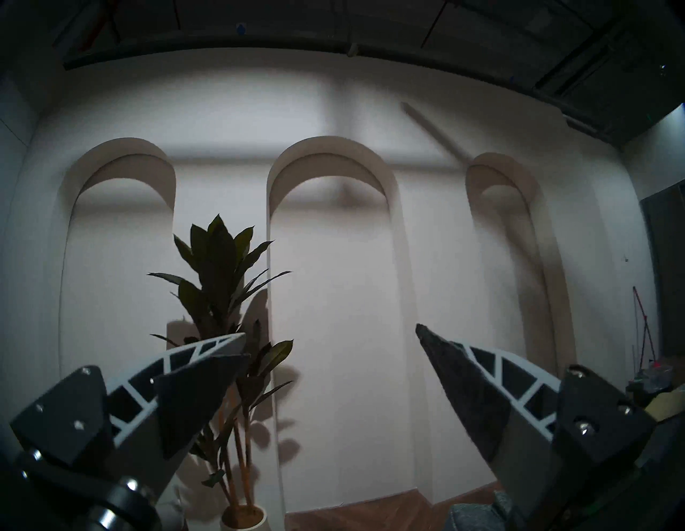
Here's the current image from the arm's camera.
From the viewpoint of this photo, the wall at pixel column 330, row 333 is 1.51 m away.
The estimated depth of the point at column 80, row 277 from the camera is 1.28 m.
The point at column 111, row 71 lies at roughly 1.41 m from the camera.
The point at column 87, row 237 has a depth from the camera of 1.33 m.
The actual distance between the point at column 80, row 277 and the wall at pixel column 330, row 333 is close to 1.53 m.
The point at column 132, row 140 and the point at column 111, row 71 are 0.79 m apart.
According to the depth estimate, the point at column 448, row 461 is 1.27 m from the camera.
